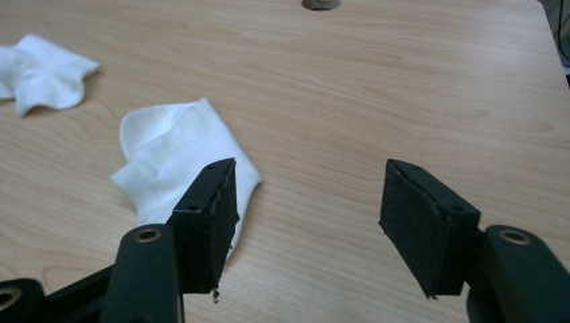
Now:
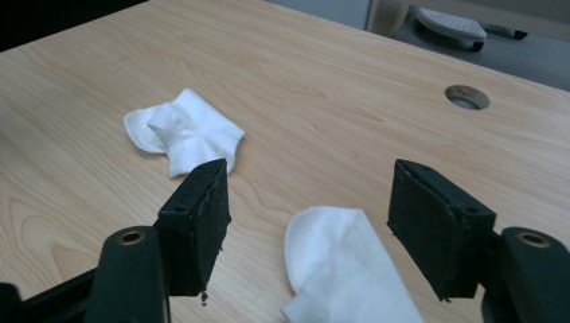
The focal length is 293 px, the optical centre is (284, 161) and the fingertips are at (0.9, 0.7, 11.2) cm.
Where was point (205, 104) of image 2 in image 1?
[52, 45]
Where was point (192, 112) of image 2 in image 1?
[36, 52]
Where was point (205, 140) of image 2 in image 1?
[53, 75]
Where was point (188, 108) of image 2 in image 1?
[32, 50]
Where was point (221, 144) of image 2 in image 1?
[68, 75]
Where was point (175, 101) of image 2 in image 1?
[16, 46]
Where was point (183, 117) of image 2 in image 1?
[25, 58]
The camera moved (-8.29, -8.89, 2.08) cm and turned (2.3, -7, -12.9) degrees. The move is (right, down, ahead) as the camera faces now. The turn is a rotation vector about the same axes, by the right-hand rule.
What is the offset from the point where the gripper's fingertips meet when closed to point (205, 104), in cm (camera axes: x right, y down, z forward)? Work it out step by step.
Same point in image 1: (52, 45)
Lens distortion: small
With the camera's turn undone = (52, 45) rotated by (-2.3, 7, 12.9) degrees = (135, 26)
Parallax in y = 26 − 104 = -78 px
Pixels from centre = 26 − 161 = -135 px
Depth = (focal length × move down − pixels from centre × move ahead) / parallax = (293 × (-8.89) − (-135) × 2.08) / (-78) = (-2604.77 − (-280.8)) / (-78) = -2323.97 / (-78) = 29.8 cm
Right of the camera = (x − centre x) × depth / focal length = (205 − 284) × 29.8 / 293 = -8.0 cm
Down from the camera = (y − centre y) × depth / focal length = (104 − 161) × 29.8 / 293 = -5.8 cm
Offset = (right, down, depth) − fingertips = (-8.0, -5.8, 29.8) − (0.9, 0.7, 11.2) = (-8.9, -6.5, 18.6) cm
Between the fingers? no
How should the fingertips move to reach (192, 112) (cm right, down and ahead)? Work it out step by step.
Same point in image 1: (36, 52)
Lens distortion: small
With the camera's turn undone = (36, 52) rotated by (-2.3, 7, 12.9) degrees = (120, 30)
Parallax in y = 30 − 112 = -82 px
Pixels from centre = 30 − 161 = -131 px
Depth = (focal length × move down − pixels from centre × move ahead) / parallax = (293 × (-8.89) − (-131) × 2.08) / (-82) = (-2604.77 − (-272.48)) / (-82) = -2332.29 / (-82) = 28.4 cm
Right of the camera = (x − centre x) × depth / focal length = (192 − 284) × 28.4 / 293 = -8.9 cm
Down from the camera = (y − centre y) × depth / focal length = (112 − 161) × 28.4 / 293 = -4.7 cm
Offset = (right, down, depth) − fingertips = (-8.9, -4.7, 28.4) − (0.9, 0.7, 11.2) = (-9.8, -5.4, 17.2) cm
Between the fingers? no
